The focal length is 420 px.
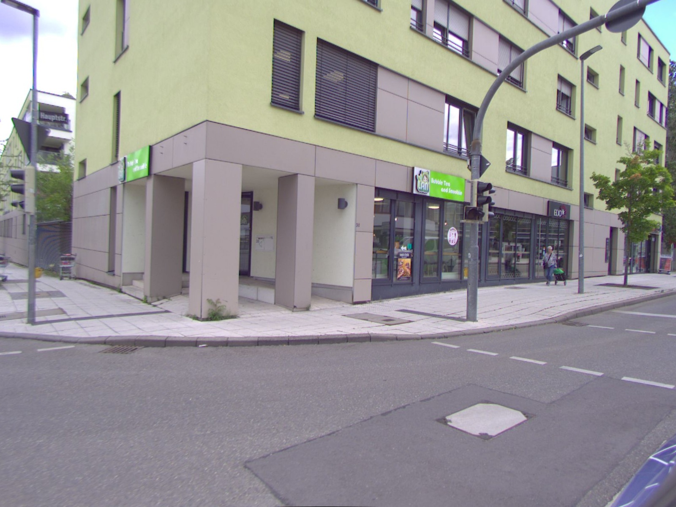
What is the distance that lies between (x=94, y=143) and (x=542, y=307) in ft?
53.5

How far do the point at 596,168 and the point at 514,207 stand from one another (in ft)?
28.6

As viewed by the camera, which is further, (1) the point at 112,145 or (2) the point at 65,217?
(2) the point at 65,217

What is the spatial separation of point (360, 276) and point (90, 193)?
11819 mm

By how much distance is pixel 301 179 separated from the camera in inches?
395

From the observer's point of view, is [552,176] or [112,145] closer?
[112,145]

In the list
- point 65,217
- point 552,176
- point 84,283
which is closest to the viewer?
point 84,283

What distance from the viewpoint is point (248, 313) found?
366 inches

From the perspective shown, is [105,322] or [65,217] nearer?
[105,322]

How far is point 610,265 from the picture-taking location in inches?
951

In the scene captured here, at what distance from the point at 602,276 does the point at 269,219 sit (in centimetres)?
1845

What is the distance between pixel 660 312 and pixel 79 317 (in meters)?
13.7

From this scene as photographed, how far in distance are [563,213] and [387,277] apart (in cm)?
1174

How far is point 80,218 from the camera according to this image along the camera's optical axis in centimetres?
1762

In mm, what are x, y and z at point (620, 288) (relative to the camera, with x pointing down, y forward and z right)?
(1269, 16112, 10616)

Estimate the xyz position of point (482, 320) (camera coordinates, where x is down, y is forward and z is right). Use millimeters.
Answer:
(1374, 9142, 3100)

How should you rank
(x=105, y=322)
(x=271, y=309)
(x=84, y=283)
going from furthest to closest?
(x=84, y=283)
(x=271, y=309)
(x=105, y=322)

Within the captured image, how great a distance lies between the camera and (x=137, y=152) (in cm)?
1150

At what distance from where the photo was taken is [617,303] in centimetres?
1211

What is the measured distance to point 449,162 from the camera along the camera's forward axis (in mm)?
13904

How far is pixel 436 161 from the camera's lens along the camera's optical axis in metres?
13.5

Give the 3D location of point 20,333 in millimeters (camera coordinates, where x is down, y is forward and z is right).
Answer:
(1346, 7159, -5526)

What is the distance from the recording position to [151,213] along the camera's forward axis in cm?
1083
